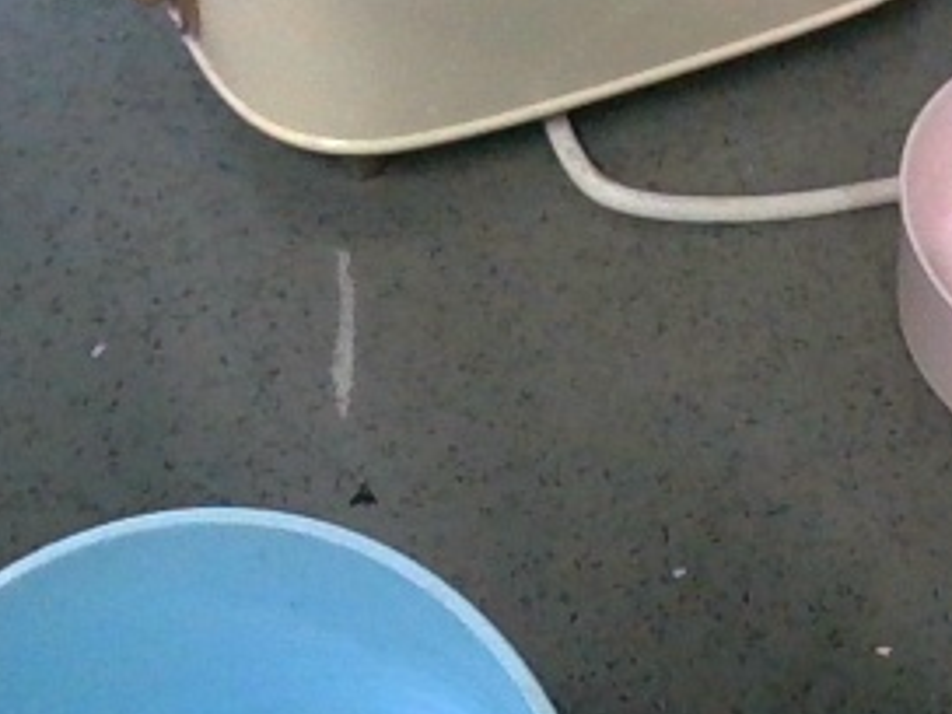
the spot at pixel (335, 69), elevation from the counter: 0.04 m
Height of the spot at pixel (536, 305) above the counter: 0.00 m
